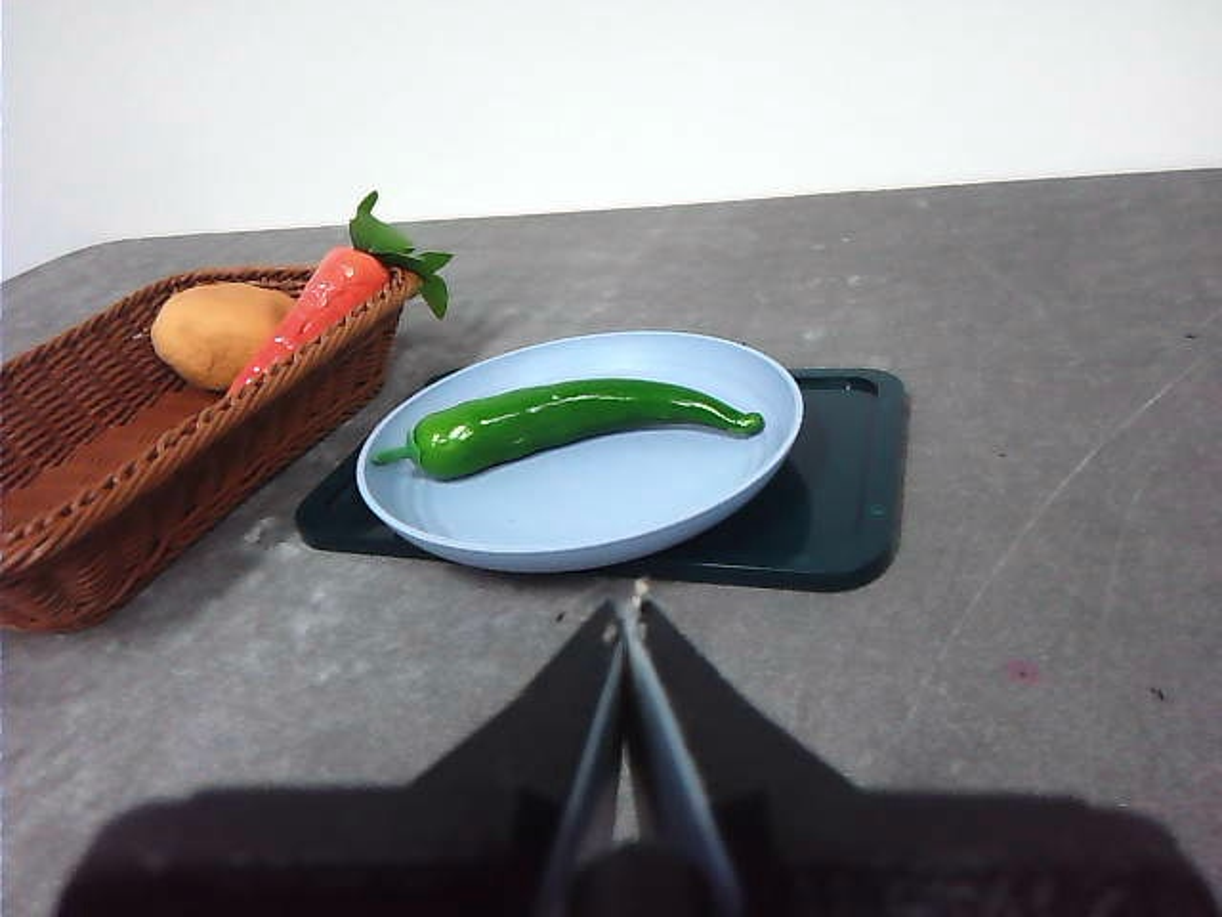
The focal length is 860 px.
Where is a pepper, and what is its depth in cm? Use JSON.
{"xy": [568, 419], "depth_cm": 40.5}
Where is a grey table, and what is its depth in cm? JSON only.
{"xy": [1070, 384], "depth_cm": 40.5}
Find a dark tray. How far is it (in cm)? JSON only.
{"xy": [842, 501], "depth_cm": 35.1}
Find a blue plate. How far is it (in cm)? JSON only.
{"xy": [573, 507], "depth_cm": 37.3}
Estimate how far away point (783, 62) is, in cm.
65.6
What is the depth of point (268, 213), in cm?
84.8
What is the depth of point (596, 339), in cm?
45.9
